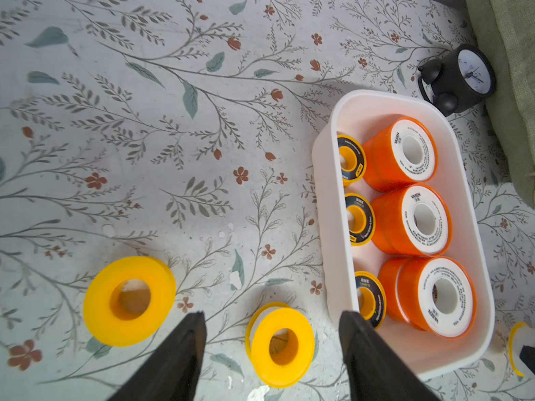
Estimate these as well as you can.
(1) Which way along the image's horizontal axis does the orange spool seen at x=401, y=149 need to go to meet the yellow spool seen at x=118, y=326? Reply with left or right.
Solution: left
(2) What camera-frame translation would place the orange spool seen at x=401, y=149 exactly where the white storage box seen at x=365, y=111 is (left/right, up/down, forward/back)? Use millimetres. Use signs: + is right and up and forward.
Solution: -34, 43, 13
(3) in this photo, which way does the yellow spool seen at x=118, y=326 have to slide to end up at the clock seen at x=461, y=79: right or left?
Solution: right
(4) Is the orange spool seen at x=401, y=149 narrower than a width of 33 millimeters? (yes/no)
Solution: No.
